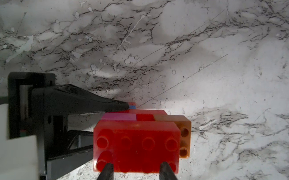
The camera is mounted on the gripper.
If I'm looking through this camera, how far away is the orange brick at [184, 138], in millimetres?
around 130 mm
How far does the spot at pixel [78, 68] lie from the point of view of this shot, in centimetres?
around 19.8 cm
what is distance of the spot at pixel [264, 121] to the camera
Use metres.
around 0.222 m
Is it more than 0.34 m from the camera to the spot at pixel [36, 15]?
no
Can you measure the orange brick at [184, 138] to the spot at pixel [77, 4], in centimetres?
around 19.9 cm
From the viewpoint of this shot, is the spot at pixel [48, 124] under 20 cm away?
yes
